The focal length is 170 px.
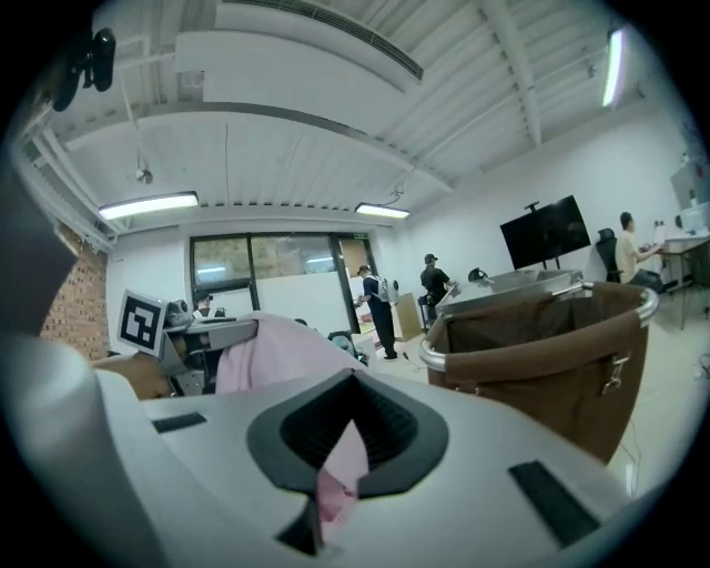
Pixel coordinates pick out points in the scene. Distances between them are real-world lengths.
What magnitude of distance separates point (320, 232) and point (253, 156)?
6.245ft

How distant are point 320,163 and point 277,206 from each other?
1.02 metres

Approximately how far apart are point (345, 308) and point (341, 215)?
177.1 cm

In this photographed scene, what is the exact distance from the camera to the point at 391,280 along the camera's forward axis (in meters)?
2.72

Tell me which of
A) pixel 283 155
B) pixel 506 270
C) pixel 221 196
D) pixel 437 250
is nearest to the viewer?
pixel 283 155

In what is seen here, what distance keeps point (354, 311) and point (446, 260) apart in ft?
6.90

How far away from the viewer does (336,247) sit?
333.4cm

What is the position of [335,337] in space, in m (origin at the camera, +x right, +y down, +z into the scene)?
(-0.178, 0.527, 1.543)

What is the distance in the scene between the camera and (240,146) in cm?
124.2

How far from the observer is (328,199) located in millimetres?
2648

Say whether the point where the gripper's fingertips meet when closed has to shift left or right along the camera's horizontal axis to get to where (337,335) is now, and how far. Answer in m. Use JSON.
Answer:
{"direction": "left", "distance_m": 0.155}

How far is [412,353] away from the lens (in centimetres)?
269.3

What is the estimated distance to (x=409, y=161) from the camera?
6.378 feet

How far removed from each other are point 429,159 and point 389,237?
1.91 meters

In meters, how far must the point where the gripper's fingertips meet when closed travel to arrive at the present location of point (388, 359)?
2.93

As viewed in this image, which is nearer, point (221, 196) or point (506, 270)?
point (221, 196)

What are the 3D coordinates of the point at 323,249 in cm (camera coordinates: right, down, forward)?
(-60.4, -64.9, 321.4)

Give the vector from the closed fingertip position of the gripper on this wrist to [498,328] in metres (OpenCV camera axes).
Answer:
(0.379, 0.068, 0.241)

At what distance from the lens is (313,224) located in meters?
2.90

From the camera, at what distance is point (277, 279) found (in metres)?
2.64

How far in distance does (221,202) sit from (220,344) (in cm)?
271.9

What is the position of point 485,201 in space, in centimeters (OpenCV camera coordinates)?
(228.3, -141.3, 233.1)

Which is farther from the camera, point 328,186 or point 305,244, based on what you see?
point 305,244

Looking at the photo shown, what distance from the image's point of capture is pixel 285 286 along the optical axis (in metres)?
2.68

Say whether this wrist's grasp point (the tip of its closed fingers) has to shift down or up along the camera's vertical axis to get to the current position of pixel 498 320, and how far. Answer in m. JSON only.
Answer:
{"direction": "down", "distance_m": 0.044}

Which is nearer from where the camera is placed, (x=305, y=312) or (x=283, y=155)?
(x=283, y=155)

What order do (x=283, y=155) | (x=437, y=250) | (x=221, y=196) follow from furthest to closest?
(x=437, y=250) → (x=221, y=196) → (x=283, y=155)
